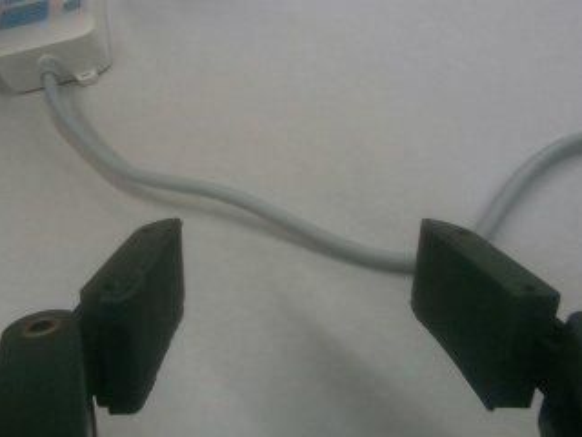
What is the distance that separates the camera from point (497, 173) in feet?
0.640

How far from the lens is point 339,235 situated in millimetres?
178

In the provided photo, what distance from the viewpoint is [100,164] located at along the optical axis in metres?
0.210

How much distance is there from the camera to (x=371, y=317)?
0.512ft

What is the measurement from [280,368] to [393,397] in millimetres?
40

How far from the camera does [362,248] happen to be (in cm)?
17.0

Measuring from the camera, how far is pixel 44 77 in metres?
0.239

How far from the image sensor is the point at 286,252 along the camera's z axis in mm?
175

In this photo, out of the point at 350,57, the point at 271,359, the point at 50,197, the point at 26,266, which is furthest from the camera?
the point at 350,57

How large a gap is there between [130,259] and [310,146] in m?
0.148

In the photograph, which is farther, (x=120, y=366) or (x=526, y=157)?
(x=526, y=157)

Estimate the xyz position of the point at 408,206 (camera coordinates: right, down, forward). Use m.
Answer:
(0.054, -0.005, 0.186)

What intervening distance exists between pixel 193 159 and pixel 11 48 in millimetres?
146

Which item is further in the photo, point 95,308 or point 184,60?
point 184,60

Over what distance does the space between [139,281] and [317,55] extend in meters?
0.227

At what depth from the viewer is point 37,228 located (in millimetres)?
187

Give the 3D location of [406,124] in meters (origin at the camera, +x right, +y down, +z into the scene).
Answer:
(0.062, -0.051, 0.217)

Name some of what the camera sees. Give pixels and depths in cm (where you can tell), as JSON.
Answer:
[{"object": "strip", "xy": [48, 35], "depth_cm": 24.1}, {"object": "cable", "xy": [244, 206]}]
